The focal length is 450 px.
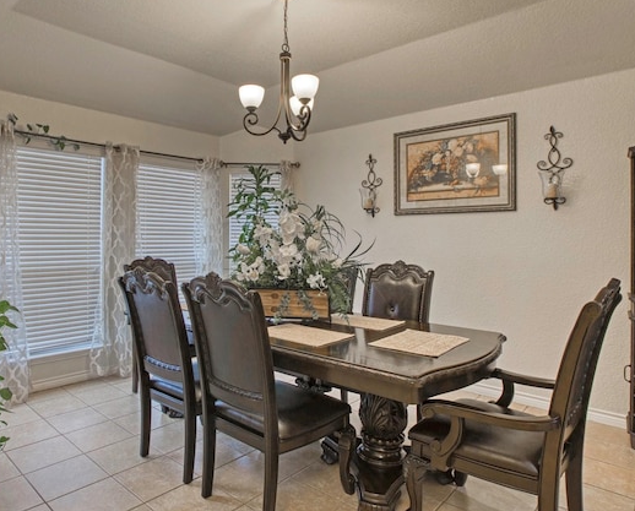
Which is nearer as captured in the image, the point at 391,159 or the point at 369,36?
the point at 369,36

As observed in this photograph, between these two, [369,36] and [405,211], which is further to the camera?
[405,211]

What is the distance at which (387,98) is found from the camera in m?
3.82

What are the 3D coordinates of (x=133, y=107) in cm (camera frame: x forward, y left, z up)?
(412, 168, 136)

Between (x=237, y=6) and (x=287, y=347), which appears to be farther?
(x=237, y=6)

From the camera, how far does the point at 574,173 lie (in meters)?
3.14

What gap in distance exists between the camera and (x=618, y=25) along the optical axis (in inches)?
100

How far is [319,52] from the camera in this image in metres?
3.28

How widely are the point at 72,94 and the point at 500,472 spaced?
4064 mm

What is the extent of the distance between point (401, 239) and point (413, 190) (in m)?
0.47

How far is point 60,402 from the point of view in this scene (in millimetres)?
3617

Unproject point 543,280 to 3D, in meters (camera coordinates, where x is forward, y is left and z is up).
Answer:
(3.32, -1.73, -0.19)

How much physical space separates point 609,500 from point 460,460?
1058 mm

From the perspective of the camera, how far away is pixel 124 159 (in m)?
4.19

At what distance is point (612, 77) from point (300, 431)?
3063 millimetres

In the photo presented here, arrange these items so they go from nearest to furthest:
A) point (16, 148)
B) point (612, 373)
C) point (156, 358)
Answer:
point (156, 358) < point (612, 373) < point (16, 148)

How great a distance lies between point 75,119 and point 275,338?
3028 mm

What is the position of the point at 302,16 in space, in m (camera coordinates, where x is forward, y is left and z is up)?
(2.78, 0.09, 1.52)

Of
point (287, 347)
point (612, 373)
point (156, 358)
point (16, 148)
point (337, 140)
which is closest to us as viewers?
point (287, 347)

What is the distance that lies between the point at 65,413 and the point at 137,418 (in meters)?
0.56

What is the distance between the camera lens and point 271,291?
2.57 meters

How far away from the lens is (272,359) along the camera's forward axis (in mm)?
1985

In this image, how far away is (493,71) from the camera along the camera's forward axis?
3208 millimetres
